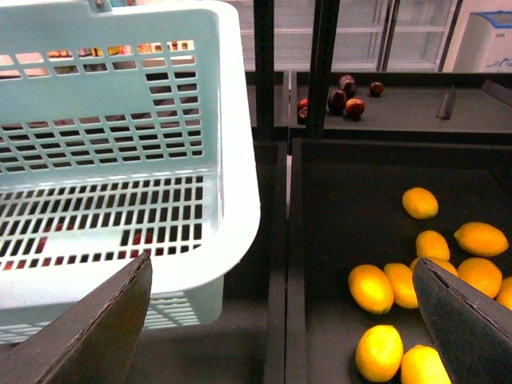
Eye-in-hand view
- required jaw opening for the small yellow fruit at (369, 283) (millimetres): 59
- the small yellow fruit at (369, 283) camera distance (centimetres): 48.8
